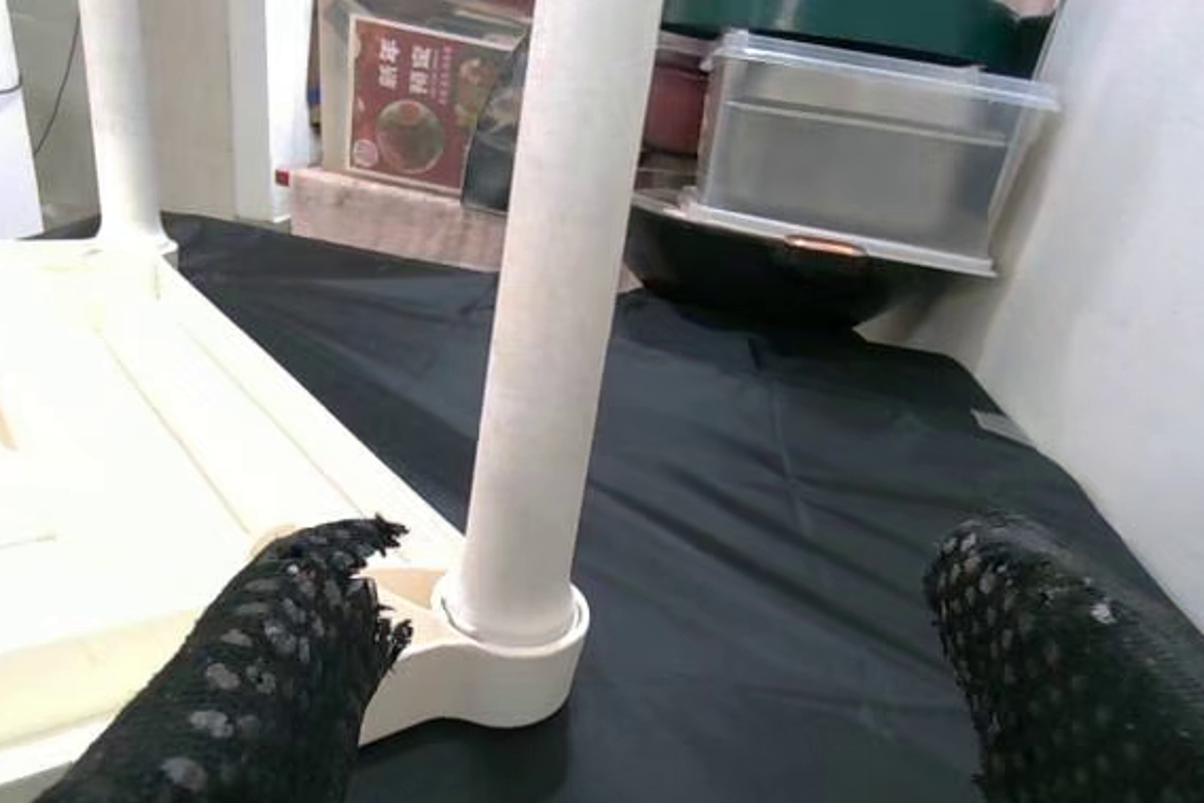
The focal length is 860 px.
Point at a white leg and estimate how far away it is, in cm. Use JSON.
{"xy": [592, 47], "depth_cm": 20.3}
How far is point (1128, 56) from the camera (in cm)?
64.1
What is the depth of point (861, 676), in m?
0.358
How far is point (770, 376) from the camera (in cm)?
70.4
